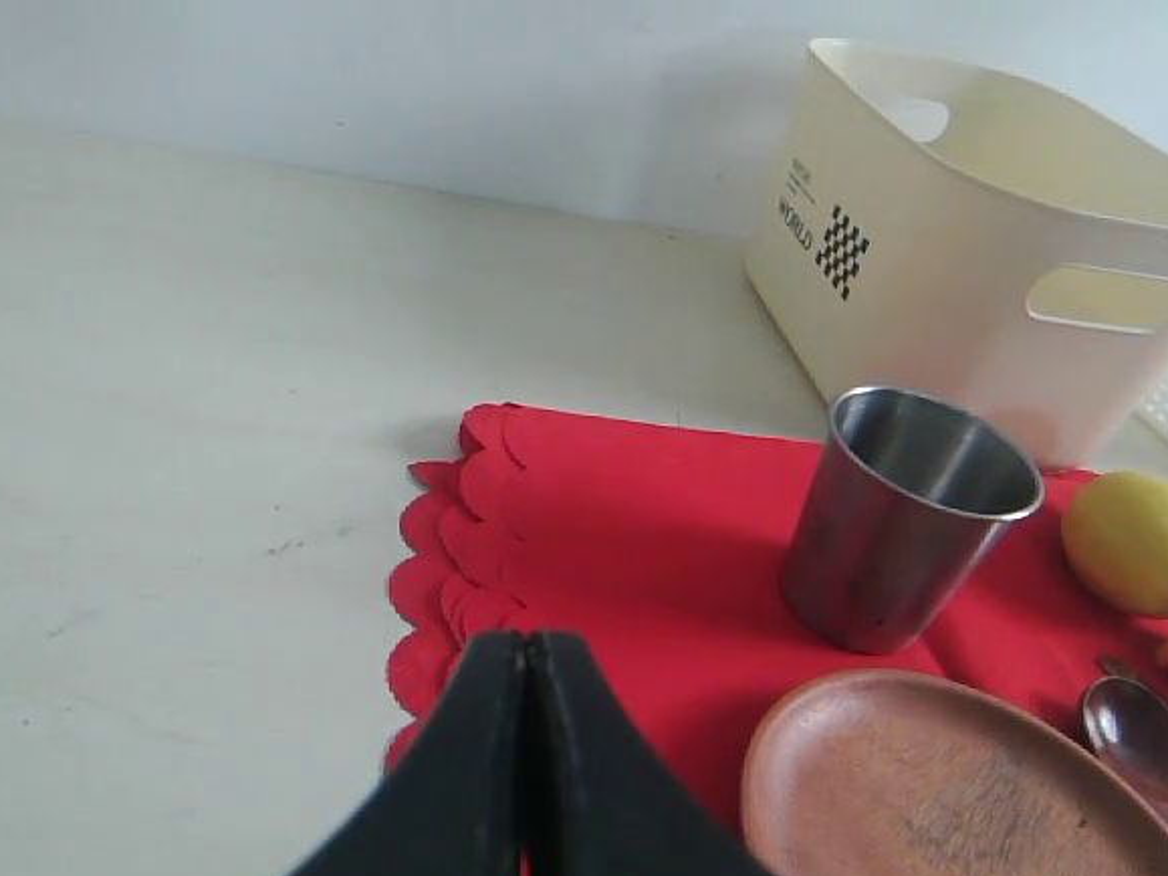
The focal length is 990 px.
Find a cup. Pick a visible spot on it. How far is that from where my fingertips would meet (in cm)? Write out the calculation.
Where the fingertips would meet: pixel (536, 704), depth ≈ 12.0 cm
Cup: pixel (906, 515), depth ≈ 33.0 cm
Ahead = object depth − fingertip depth = 33.0 − 12.0 = 21.0 cm
Right of the fingertips ≈ 12.5 cm
Down from the fingertips ≈ -0.7 cm
Straight-line distance = √(ahead² + right² + down²) = √(21.0² + 12.5² + (-0.7)²) = 24.4 cm
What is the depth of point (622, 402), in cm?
48.5
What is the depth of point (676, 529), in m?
0.406
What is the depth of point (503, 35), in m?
0.589
